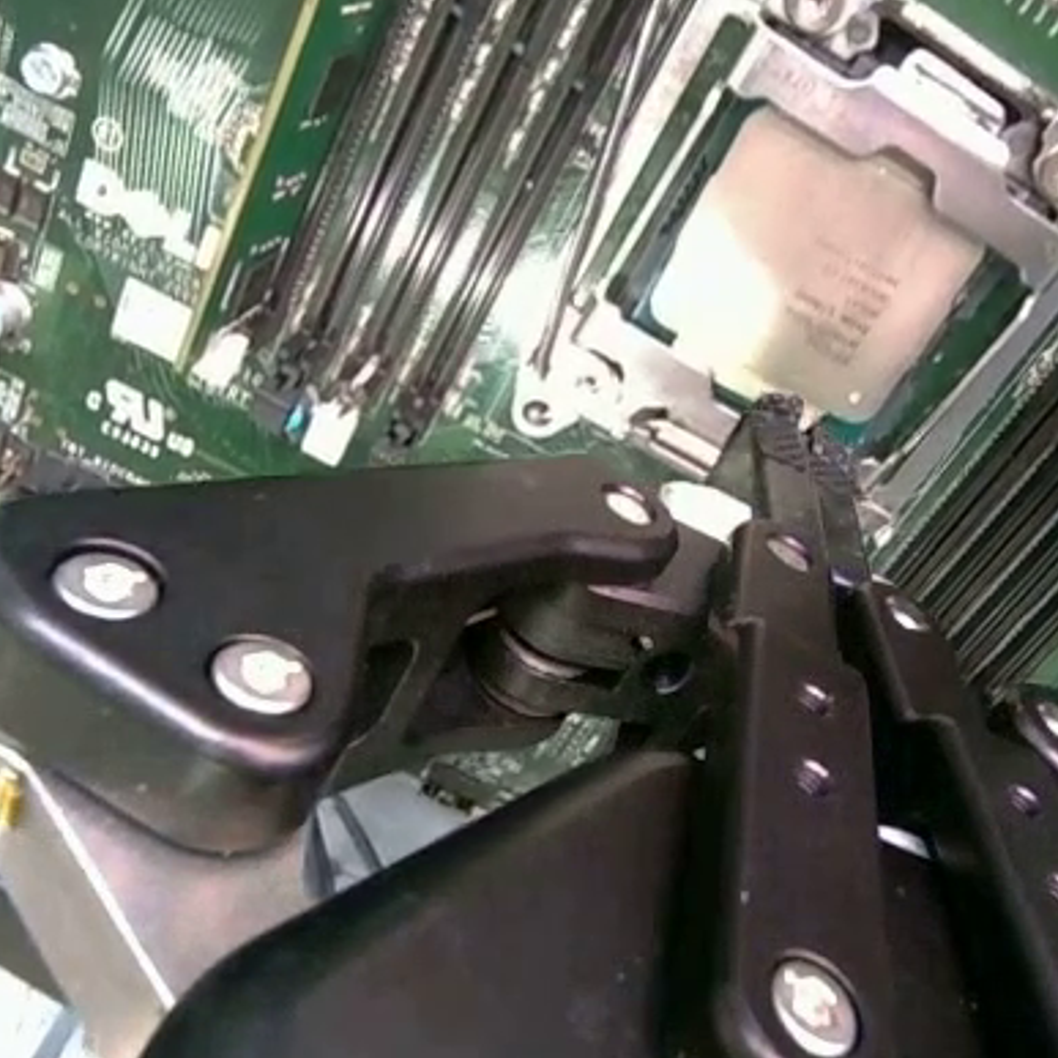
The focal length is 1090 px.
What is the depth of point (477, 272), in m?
0.18
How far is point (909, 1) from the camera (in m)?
0.15
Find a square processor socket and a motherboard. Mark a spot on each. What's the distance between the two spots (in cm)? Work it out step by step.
Square processor socket: at (816, 274), depth ≈ 17.4 cm
Motherboard: at (209, 192), depth ≈ 17.9 cm
Offset across the image ≈ 10.1 cm
Depth offset = 17.9 - 17.4 = 0.5 cm
Distance = sqrt(offset across the image^2 + depth offset^2) = sqrt(10.1^2 + 0.5^2) = 10.1 cm
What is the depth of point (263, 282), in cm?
17.3
